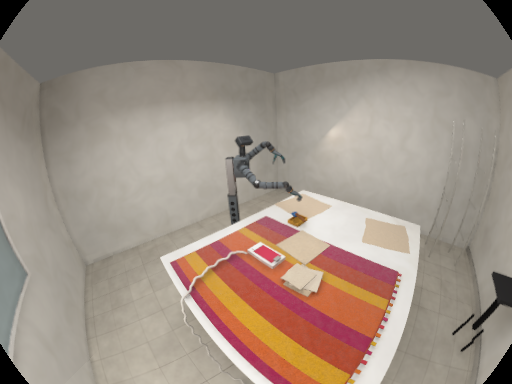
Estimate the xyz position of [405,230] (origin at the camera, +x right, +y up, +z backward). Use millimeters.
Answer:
(1428, -368, -1266)

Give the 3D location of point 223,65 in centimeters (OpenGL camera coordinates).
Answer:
(-59.2, 230.4, -266.5)

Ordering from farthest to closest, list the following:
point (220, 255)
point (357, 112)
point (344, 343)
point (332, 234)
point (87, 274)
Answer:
point (357, 112) > point (87, 274) > point (332, 234) > point (220, 255) > point (344, 343)

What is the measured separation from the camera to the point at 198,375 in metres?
0.823

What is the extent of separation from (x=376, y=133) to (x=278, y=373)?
3.233m

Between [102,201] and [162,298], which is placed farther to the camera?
[102,201]

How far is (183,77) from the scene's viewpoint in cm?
228.6

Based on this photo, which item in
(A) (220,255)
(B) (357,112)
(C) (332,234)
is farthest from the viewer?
(B) (357,112)

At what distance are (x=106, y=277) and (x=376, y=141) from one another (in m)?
4.658

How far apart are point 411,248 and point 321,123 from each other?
2.763 m

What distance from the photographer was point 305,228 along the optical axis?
4.988 feet

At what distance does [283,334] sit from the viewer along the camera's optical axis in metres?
0.652

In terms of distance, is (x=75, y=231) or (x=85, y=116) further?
(x=75, y=231)

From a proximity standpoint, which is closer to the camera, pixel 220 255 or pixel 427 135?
pixel 220 255

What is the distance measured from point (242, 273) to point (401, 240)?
53.37 inches

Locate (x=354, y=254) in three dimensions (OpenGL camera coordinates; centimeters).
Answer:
(71.7, -45.5, -111.5)

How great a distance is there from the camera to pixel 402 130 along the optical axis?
2.049 metres

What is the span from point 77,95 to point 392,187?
16.438 ft

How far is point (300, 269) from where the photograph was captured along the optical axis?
40.39 inches

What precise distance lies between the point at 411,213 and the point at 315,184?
2071 millimetres

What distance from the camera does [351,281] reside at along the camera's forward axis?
897 mm

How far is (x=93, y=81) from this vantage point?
137.1 centimetres

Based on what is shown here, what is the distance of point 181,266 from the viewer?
1.114 meters
